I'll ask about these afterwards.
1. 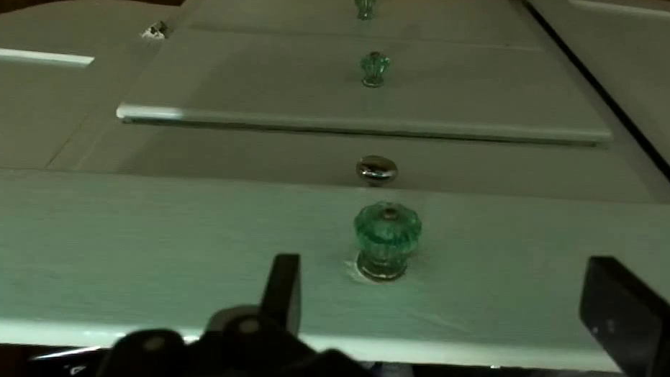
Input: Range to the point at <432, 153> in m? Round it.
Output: about 0.46 meters
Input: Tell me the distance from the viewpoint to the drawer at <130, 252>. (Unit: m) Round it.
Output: about 0.25 meters
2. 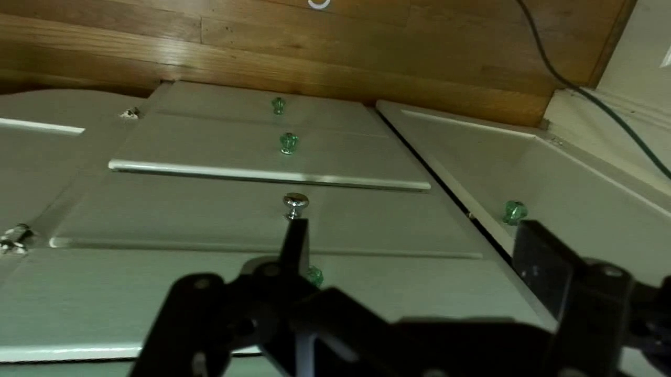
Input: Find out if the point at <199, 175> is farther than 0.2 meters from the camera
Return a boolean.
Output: true
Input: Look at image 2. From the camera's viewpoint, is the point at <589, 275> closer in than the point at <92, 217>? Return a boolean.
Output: true
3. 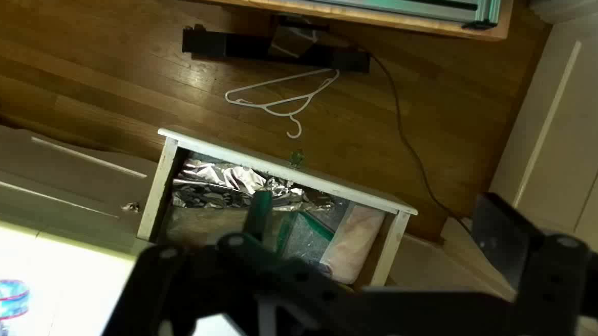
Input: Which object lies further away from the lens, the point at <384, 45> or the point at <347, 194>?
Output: the point at <384, 45>
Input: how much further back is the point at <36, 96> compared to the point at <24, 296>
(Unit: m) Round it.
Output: about 0.72 meters
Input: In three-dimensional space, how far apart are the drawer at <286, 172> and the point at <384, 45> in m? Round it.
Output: about 0.93 meters
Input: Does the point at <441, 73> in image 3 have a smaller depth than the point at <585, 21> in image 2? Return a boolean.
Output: false
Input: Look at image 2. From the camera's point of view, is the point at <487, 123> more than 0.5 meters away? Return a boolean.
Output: true
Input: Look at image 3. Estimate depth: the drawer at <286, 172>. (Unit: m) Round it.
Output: about 0.63 meters
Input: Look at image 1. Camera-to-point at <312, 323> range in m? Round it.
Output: about 0.22 meters
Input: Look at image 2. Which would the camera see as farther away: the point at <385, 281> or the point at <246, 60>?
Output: the point at <246, 60>
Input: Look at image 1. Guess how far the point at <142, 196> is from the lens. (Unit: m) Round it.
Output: about 0.28 meters
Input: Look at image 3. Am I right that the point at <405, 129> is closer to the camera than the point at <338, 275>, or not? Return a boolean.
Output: false
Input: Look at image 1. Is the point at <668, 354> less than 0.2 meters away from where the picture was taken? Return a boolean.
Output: true
